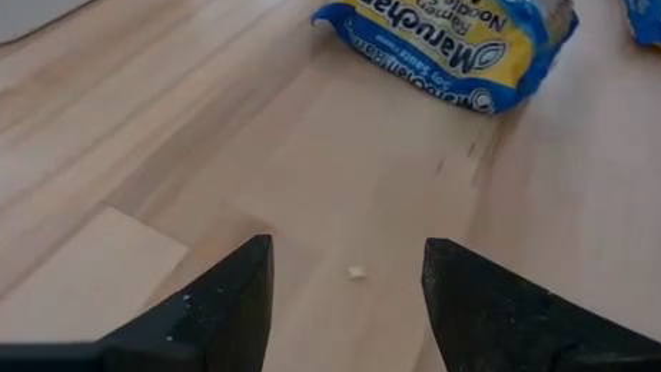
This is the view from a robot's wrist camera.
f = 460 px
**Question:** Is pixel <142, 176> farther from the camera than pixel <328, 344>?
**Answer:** yep

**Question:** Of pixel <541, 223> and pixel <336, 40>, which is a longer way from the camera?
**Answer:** The more distant is pixel <336, 40>.

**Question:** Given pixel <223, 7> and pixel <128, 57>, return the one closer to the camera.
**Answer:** Pixel <128, 57> is nearer the lens.

